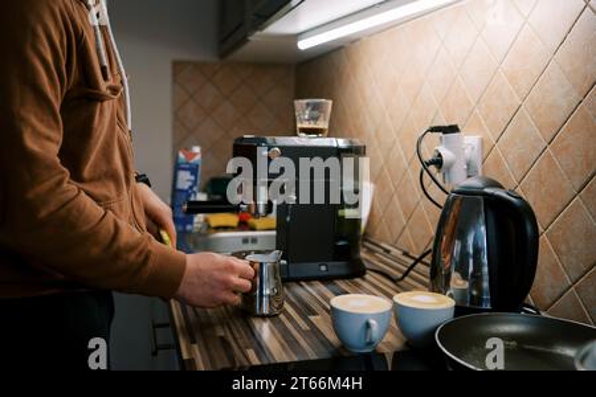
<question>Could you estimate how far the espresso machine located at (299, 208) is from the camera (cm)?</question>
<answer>It's about 171.7cm away.</answer>
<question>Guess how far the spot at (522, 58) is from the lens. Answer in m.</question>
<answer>I'd estimate 1.559m.</answer>
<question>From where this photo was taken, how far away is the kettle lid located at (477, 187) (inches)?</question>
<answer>About 56.0in from the camera.</answer>
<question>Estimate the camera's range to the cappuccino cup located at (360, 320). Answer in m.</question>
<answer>1.298m.</answer>
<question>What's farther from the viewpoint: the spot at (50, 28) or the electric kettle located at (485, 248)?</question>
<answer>The electric kettle located at (485, 248) is the more distant one.</answer>
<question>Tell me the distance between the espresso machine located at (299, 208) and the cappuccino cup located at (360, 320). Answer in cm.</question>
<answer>approx 46.2cm</answer>
